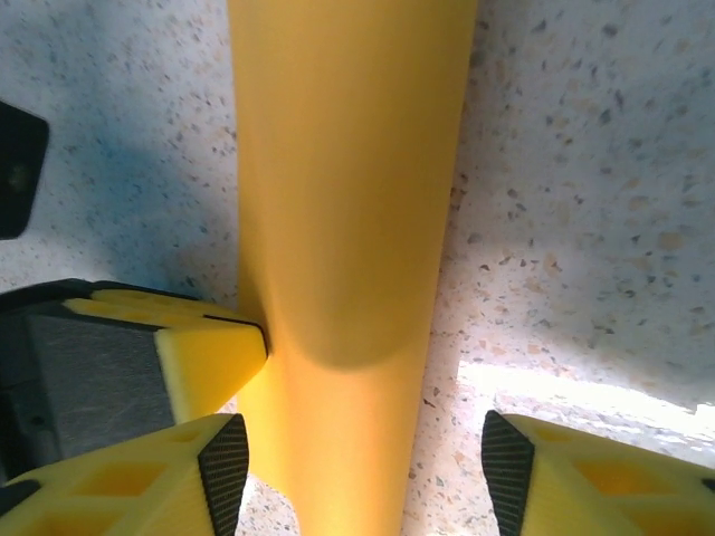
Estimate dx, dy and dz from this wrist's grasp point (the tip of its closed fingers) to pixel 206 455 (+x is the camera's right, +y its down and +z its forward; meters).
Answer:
(-0.027, -0.004, -0.021)

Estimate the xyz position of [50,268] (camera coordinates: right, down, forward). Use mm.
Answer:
(-176, -2, 247)

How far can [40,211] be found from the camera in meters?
0.235

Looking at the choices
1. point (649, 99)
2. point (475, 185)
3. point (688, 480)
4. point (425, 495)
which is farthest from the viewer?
point (425, 495)

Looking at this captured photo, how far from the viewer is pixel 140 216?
18.9cm

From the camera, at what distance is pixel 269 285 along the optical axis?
0.141 meters

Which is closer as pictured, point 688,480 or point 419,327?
point 688,480

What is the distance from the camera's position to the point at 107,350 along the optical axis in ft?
0.402

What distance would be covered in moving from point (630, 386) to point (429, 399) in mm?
55

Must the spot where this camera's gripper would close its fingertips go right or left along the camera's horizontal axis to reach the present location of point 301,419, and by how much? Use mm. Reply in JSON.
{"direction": "left", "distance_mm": 20}

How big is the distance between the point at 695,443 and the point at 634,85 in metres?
0.082

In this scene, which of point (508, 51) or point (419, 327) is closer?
point (508, 51)

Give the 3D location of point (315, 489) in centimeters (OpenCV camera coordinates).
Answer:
(-1.5, 7.3, 14.5)

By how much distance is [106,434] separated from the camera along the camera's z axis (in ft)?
0.415

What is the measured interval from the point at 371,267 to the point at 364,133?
0.032 m

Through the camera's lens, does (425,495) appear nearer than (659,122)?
No

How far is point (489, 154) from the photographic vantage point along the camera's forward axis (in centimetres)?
10.7

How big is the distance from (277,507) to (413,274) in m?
0.142

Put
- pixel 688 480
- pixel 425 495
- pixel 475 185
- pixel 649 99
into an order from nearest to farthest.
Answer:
pixel 688 480, pixel 649 99, pixel 475 185, pixel 425 495

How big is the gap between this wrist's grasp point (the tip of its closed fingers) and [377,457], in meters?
0.044

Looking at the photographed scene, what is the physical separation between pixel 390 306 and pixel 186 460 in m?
0.062

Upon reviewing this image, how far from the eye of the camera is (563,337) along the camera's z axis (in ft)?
0.359

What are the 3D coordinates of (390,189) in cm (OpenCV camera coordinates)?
(0.7, -1.9, 10.2)

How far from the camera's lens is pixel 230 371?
14.1cm

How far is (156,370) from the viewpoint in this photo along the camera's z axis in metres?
0.124

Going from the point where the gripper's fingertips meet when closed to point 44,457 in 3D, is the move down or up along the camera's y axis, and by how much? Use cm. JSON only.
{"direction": "down", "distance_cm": 2.0}

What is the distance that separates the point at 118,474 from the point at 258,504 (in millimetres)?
152
